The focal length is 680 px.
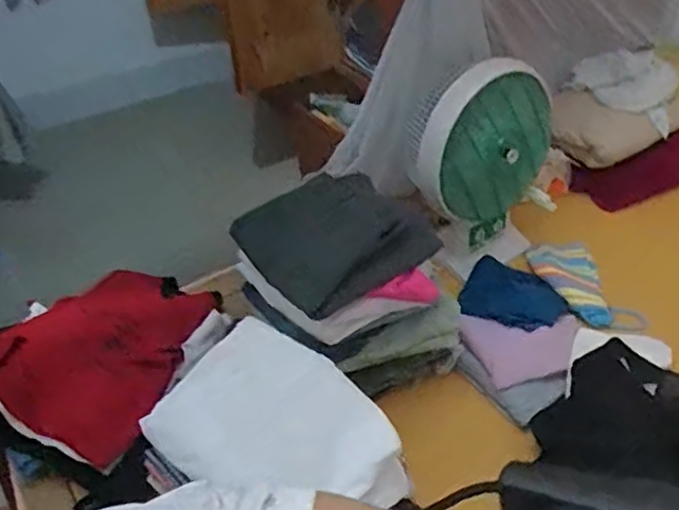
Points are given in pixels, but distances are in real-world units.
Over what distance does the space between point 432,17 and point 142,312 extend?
698 mm

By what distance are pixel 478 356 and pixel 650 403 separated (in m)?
0.264

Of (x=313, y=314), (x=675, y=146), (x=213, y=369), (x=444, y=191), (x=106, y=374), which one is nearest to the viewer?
(x=213, y=369)

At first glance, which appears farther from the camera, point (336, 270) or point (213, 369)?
point (336, 270)

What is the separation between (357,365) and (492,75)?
53.2 centimetres

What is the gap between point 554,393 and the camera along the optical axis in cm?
107.9

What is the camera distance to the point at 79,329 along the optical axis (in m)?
1.117

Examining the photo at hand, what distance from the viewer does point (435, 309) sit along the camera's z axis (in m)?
1.065

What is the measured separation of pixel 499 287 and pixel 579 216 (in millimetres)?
378

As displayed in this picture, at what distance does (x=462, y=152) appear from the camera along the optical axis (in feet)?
3.963

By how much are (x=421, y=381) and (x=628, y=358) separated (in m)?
0.325

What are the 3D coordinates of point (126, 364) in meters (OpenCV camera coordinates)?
(-0.339, 0.174, 1.105)

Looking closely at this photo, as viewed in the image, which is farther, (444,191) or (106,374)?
(444,191)

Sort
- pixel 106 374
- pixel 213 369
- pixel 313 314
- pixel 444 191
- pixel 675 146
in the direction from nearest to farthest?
pixel 213 369, pixel 313 314, pixel 106 374, pixel 444 191, pixel 675 146

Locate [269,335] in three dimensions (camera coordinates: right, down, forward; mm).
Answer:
(-86, 99, 848)

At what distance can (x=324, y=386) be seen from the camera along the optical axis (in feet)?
2.774

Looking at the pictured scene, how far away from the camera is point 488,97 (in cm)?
116.0

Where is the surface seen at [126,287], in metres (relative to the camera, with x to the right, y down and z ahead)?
(-0.373, 0.058, 1.219)

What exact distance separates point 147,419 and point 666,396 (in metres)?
0.729

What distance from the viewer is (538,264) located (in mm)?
1327

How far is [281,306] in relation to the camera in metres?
1.174

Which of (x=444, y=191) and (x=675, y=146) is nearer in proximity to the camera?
(x=444, y=191)

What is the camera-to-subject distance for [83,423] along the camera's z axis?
1079mm
